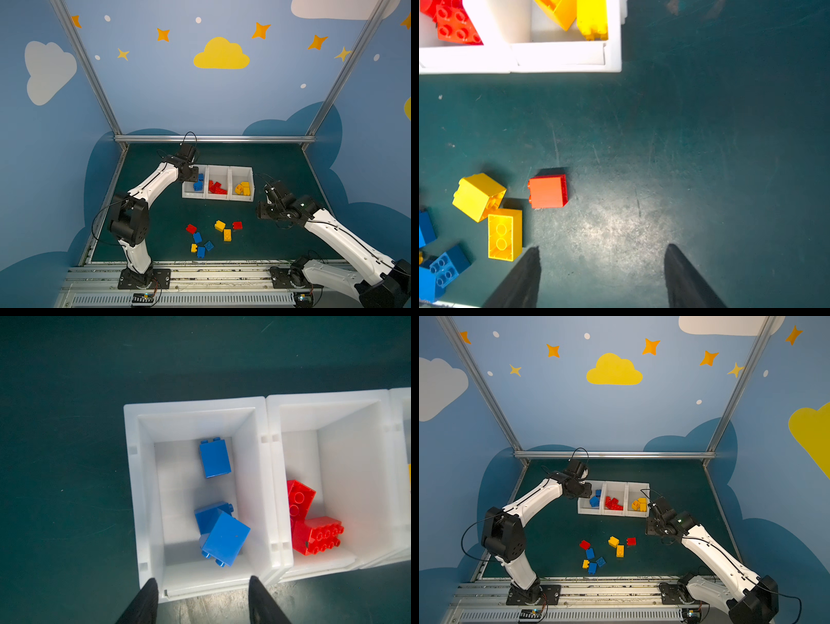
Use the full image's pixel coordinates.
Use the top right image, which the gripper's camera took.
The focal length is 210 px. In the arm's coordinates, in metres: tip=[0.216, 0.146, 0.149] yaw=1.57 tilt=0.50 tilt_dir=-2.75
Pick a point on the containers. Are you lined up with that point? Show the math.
Containers: pixel (556, 54)
Where the gripper would land: (621, 188)
Offset right in the image ≈ -0.056 m
Offset up in the image ≈ 0.127 m
Image right, in the arm's axes = (cos(yaw), sin(yaw)) = (cos(1.57), sin(1.57)) = (0.001, 1.000)
Image up, in the arm's axes = (-sin(yaw), cos(yaw)) = (-1.000, 0.001)
Move = offset right · image right + offset up · image up = -0.056 · (0.001, 1.000) + 0.127 · (-1.000, 0.001) = (-0.127, -0.056) m
New position = tip + move = (0.216, 0.146) + (-0.127, -0.056) = (0.089, 0.090) m
Length of the move = √((-0.127)² + (-0.056)²) = 0.139 m
Lined up (within 0.02 m)? 0.139 ≥ 0.02, so no
